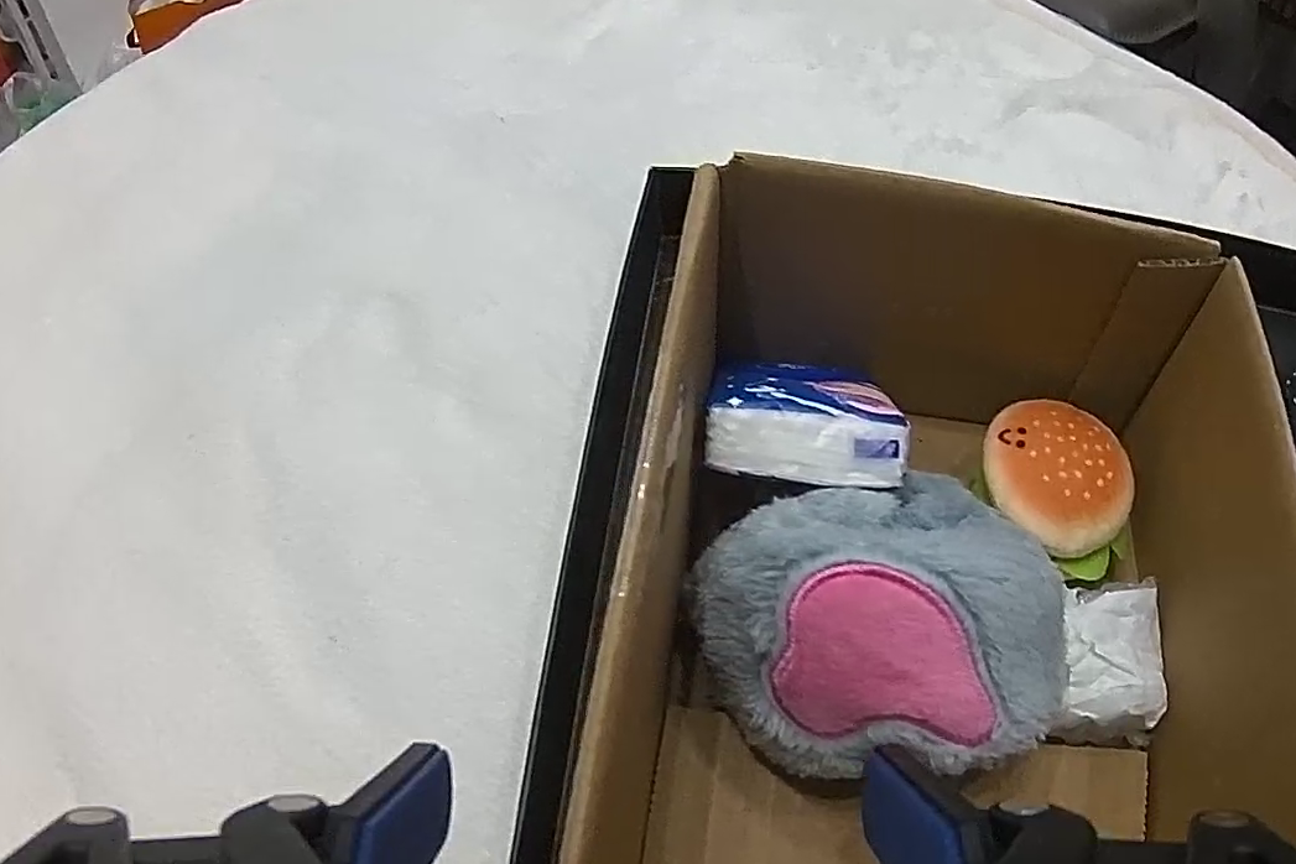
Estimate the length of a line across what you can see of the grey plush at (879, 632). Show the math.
Actual size ≈ 8.7 cm
Edges: (710, 665), (1062, 598)
Apparent size = √((1062 − 710)² + (665 − 598)²) = 358 px
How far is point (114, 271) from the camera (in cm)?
39.6
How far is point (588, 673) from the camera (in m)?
0.266
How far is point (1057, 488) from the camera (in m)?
0.244
